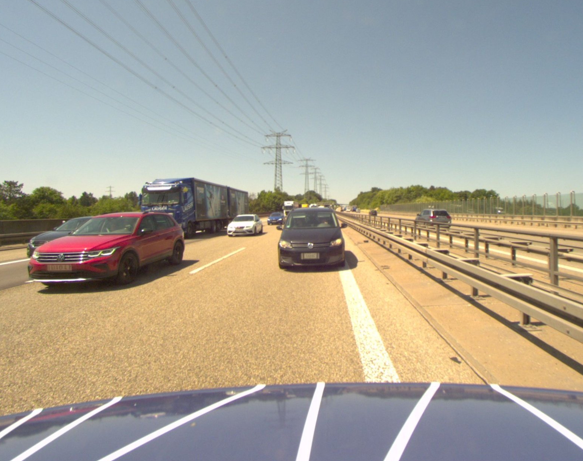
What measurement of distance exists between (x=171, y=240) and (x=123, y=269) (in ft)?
8.03

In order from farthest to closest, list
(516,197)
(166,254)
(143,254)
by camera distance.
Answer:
(516,197) → (166,254) → (143,254)

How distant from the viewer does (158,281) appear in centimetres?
894

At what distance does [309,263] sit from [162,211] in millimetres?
14915

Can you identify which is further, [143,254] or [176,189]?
[176,189]

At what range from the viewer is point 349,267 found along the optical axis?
9528 millimetres

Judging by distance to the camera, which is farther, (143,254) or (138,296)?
(143,254)

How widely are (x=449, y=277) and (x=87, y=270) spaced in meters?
6.85

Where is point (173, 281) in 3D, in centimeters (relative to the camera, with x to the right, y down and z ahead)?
(-290, 124, 879)

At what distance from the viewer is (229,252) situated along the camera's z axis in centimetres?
1451

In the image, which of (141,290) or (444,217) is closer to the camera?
(141,290)

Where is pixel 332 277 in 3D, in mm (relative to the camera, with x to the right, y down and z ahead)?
(1018, 1137, 8301)

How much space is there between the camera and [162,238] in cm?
966

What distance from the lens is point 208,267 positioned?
10.8 m

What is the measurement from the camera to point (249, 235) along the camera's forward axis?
23615 mm

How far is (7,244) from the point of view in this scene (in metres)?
19.6

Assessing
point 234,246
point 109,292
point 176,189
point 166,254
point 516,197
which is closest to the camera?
point 109,292

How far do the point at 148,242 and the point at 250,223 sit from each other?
44.5ft

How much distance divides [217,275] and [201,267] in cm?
163

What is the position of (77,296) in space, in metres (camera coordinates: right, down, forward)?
(-4.44, 1.37, 7.63)

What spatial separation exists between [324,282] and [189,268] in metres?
4.78

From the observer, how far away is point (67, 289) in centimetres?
815

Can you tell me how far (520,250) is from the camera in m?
7.37
